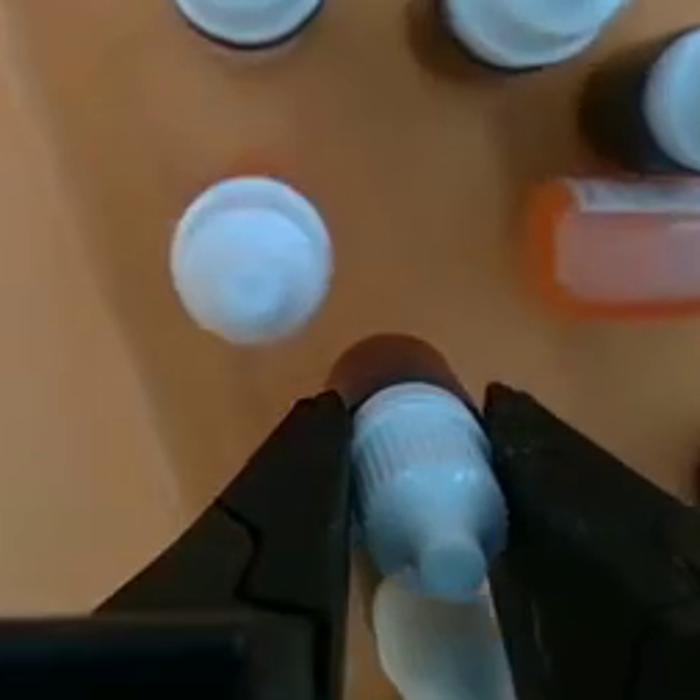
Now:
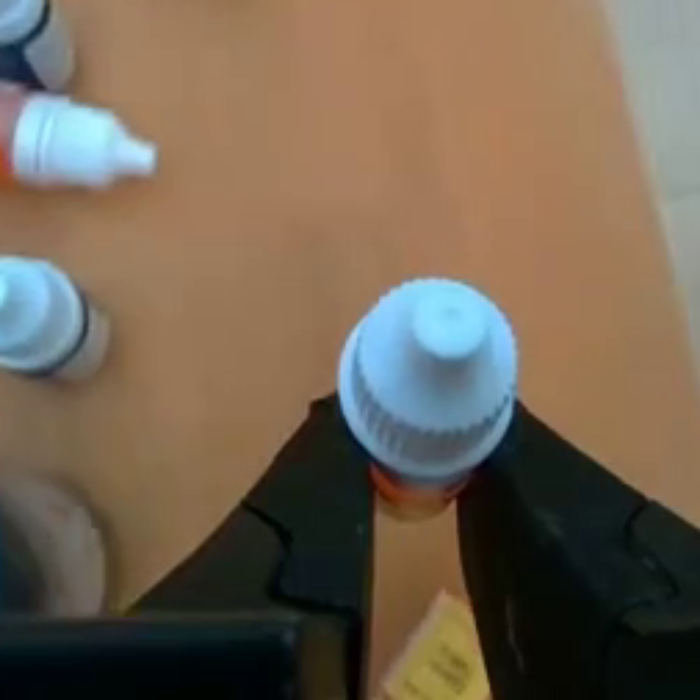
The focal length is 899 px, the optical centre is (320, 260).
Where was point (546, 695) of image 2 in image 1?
on the gripper
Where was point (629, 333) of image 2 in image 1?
out of view
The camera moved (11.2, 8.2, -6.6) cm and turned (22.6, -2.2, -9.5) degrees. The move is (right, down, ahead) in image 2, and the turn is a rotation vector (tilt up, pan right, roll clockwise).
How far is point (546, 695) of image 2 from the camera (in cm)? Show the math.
In image 1: it moves with the camera, so can't triangulate
Depth: about 7.3 cm
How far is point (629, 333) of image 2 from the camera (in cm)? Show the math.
In image 1: out of view, so can't triangulate
Depth: about 17.3 cm
